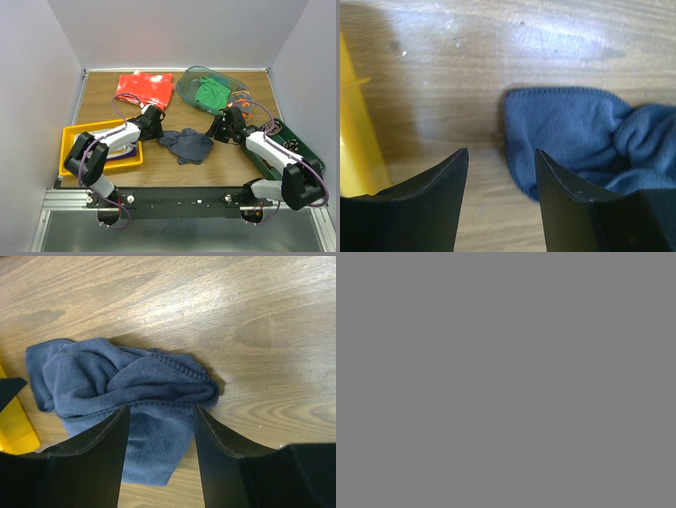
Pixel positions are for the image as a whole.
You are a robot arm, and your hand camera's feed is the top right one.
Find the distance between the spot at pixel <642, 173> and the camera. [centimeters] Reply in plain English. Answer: The estimated depth of the spot at pixel <642, 173> from the camera is 16.8 centimeters.
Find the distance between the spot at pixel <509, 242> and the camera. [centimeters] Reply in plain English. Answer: The estimated depth of the spot at pixel <509, 242> from the camera is 21.9 centimeters.
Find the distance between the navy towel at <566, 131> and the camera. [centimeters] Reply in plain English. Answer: The estimated depth of the navy towel at <566, 131> from the camera is 18.2 centimeters.
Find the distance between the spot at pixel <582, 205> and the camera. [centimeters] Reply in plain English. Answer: The estimated depth of the spot at pixel <582, 205> from the camera is 5.2 centimeters.
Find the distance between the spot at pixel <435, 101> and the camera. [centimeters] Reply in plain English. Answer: The estimated depth of the spot at pixel <435, 101> from the camera is 15.5 centimeters.
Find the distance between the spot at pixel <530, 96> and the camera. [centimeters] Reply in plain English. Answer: The estimated depth of the spot at pixel <530, 96> from the camera is 16.5 centimeters.
